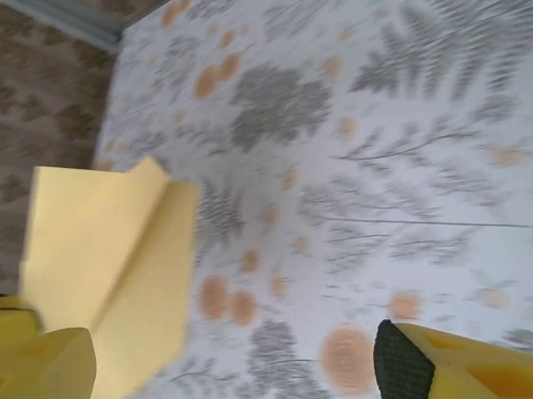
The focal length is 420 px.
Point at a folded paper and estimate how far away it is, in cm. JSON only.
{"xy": [91, 250], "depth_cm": 22.3}
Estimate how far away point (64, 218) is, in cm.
23.0
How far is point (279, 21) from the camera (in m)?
0.399
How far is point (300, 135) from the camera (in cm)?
34.5
